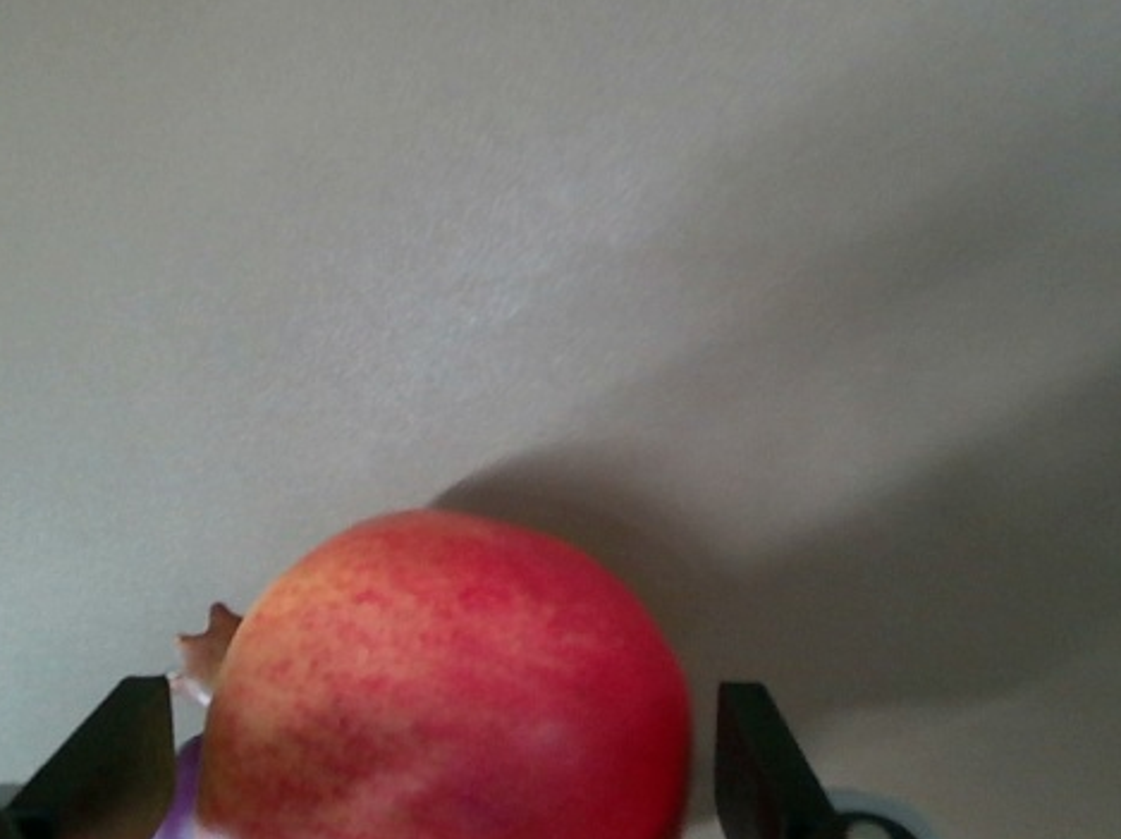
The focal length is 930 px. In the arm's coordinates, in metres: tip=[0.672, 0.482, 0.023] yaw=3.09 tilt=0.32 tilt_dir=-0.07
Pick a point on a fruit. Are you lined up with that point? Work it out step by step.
Fruit: pixel (450, 723)
Spot straight below the gripper: (454, 703)
Offset right in the image ≈ 0.013 m
Offset up in the image ≈ 0.015 m (measured in the arm's xy plane; from this camera angle, the point appears below the landing spot)
Image right, in the arm's axes = (cos(yaw), sin(yaw)) = (cos(3.09), sin(3.09)) = (-0.999, 0.052)
Image up, in the arm's axes = (-sin(yaw), cos(yaw)) = (-0.052, -0.999)
Move = offset right × image right + offset up × image up = 0.013 × (-0.999, 0.052) + 0.015 × (-0.052, -0.999) = (-0.014, -0.014) m
Target = tip + move = (0.672, 0.482) + (-0.014, -0.014) = (0.658, 0.468) m
Length of the move = √((-0.014)² + (-0.014)²) = 0.01980 m
Lined up (within 0.02 m)? 0.01980 < 0.02, so yes
